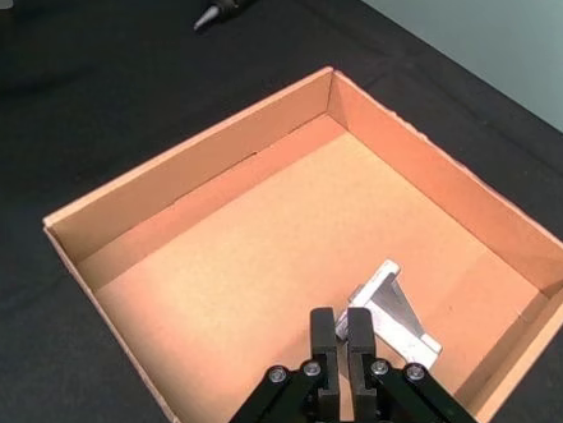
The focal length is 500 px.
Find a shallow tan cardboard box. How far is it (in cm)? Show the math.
Position in the image: (204, 254)
Opposite edges: (155, 395), (477, 179)
Size in the image = sqrt((477 - 155)^2 + (395 - 179)^2) = 388 px
Real size: about 20.6 cm
Depth = focal length * real size / size in the image = 500 * 20.6 / 388 = 26.5 cm
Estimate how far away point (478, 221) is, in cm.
30.4
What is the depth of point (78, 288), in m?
0.264
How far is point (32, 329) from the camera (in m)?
0.248
